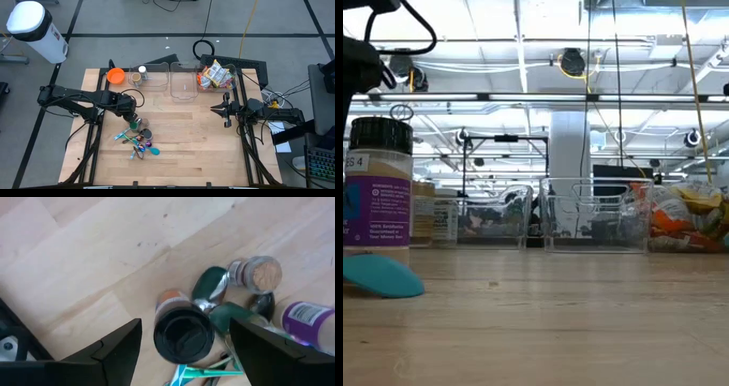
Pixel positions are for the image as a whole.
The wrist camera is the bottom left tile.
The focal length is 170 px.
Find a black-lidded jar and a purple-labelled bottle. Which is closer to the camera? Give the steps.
Black-lidded jar: pixel (183, 334), depth: about 12.1 cm
Purple-labelled bottle: pixel (308, 316), depth: about 18.2 cm
Compare the depths: 12.1 < 18.2
Answer: black-lidded jar
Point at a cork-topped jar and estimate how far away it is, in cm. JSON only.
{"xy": [260, 275], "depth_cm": 16.9}
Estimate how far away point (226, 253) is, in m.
0.221
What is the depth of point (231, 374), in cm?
24.0
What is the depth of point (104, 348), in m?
0.067
